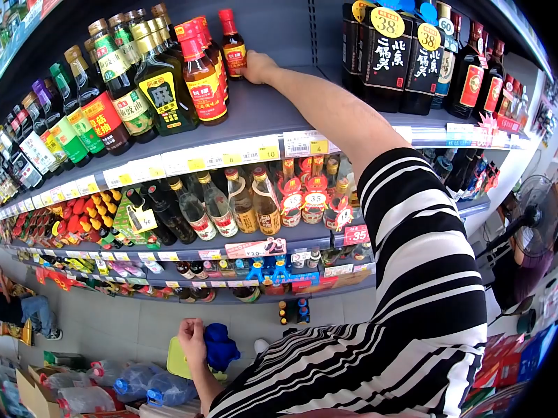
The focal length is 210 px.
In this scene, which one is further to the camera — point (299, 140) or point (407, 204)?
point (299, 140)

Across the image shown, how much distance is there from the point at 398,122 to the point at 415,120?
0.150 ft

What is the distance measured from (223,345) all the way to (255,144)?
1.372ft

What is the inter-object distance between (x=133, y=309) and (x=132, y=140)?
63.33 inches

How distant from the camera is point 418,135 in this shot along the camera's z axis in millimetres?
316

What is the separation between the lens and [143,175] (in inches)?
12.75

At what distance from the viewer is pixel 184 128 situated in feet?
1.08

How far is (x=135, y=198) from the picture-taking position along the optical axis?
482 millimetres

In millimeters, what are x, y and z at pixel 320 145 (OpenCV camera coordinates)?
(68, -100, 324)

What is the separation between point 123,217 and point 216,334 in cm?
47.0

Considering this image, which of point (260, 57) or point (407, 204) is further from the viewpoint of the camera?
point (260, 57)

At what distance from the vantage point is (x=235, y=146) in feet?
1.04

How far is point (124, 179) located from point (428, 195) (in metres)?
0.45

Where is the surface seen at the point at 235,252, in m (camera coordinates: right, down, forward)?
(-0.131, 0.135, 0.643)

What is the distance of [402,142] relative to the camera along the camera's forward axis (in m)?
0.19

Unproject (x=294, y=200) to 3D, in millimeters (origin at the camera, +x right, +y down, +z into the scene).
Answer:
(39, -22, 556)

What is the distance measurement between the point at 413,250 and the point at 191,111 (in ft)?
1.19

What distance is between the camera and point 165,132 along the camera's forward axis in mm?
331

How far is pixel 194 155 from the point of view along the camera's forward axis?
31.7 centimetres

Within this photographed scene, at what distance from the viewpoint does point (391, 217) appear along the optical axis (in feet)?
0.54
